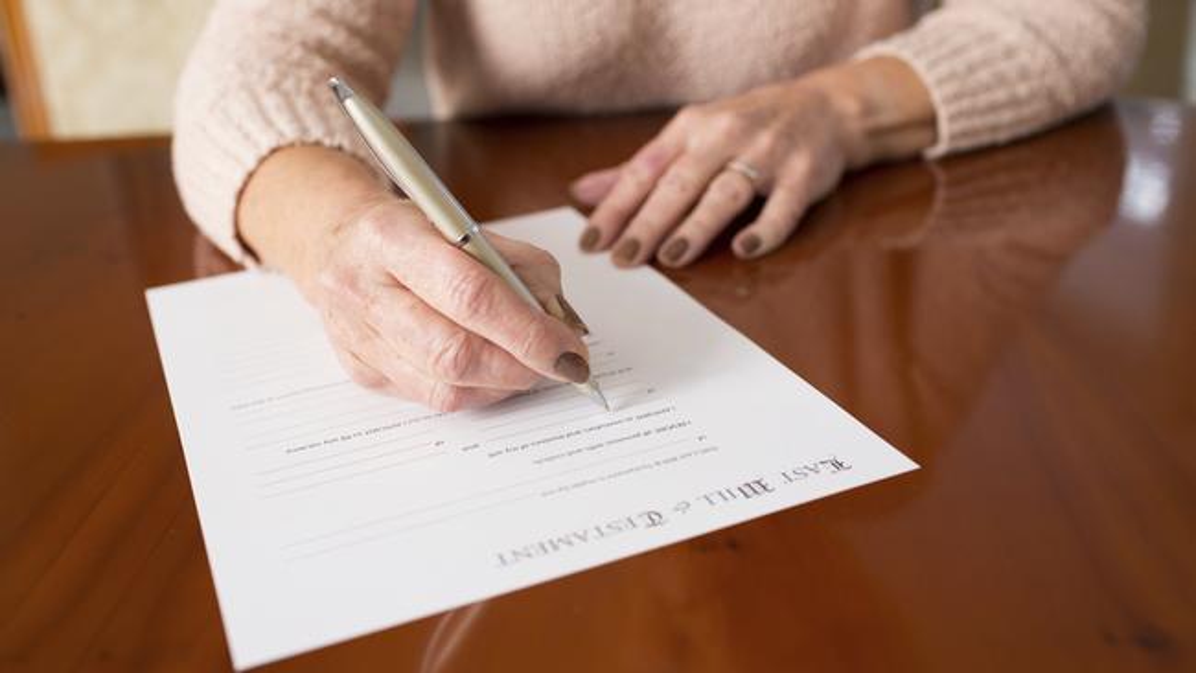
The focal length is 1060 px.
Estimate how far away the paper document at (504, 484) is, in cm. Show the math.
Edges: (232, 668), (915, 465)
Real size ≈ 29.3 cm
Size in the image = √((915 - 232)² + (668 - 465)²) = 713 px
Distance = focal length × real size / size in the image = 1060 × 29.3 / 713 = 43.6 cm
